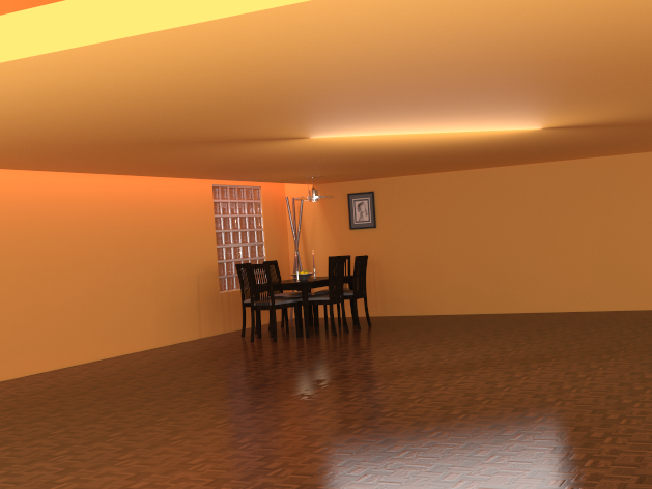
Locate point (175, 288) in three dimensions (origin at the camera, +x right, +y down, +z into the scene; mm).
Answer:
(-1605, 472, 9819)

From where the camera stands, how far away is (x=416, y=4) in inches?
115

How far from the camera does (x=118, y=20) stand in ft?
10.3

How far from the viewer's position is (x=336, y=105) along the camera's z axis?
4987 millimetres

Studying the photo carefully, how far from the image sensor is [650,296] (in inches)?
393

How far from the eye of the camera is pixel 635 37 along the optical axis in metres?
3.69

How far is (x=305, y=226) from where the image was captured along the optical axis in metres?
11.9

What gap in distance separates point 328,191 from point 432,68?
768cm

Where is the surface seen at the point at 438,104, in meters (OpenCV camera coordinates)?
(0.64, -0.79, 5.20)

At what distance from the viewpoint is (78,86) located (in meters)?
3.95

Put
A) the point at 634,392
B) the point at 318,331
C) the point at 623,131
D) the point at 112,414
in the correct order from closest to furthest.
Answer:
the point at 634,392, the point at 112,414, the point at 623,131, the point at 318,331

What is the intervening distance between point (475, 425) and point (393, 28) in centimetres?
225

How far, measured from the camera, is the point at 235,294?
1085 cm

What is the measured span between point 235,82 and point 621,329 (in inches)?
215

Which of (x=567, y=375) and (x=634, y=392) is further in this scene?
(x=567, y=375)

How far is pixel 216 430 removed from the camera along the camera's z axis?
497 centimetres

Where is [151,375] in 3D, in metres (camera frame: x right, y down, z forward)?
(-1.40, 1.05, 7.36)

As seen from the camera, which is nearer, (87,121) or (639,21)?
(639,21)

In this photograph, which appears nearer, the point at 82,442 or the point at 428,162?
the point at 82,442

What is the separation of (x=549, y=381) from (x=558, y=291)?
15.8ft

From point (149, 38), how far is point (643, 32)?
1887 millimetres

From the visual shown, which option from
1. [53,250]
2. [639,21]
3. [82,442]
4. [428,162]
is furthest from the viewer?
[428,162]

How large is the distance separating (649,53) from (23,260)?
5670mm
